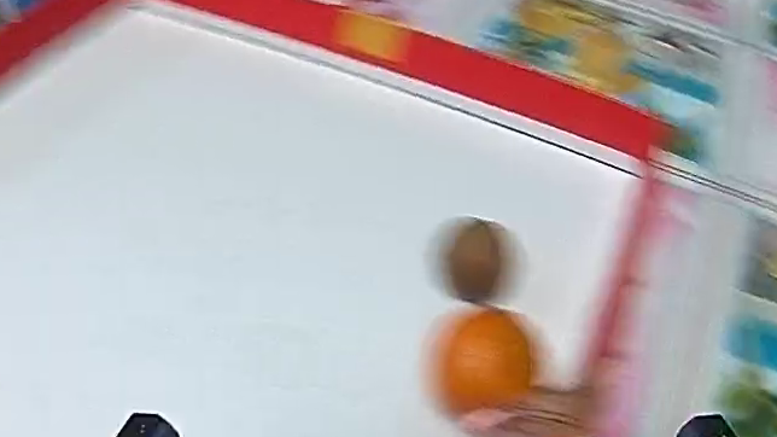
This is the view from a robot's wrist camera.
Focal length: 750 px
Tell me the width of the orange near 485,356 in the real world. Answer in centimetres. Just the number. 2.6
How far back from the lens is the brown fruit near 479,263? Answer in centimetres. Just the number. 21.9
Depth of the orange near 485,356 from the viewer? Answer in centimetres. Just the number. 18.3
